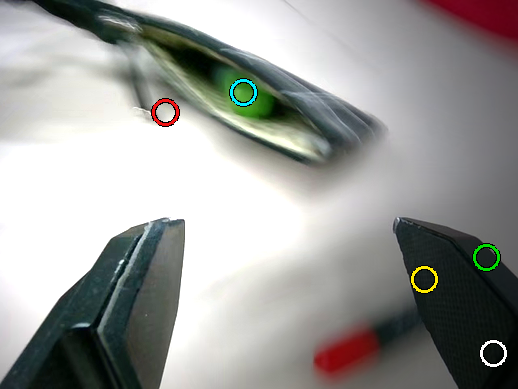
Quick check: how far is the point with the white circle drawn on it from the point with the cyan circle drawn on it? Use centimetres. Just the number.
17.7

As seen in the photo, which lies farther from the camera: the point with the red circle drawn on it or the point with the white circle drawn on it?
point with the red circle drawn on it

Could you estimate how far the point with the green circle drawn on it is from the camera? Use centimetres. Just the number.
6.9

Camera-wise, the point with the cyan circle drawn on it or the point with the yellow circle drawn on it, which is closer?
point with the yellow circle drawn on it

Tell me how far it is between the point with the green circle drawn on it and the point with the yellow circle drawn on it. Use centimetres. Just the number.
1.8

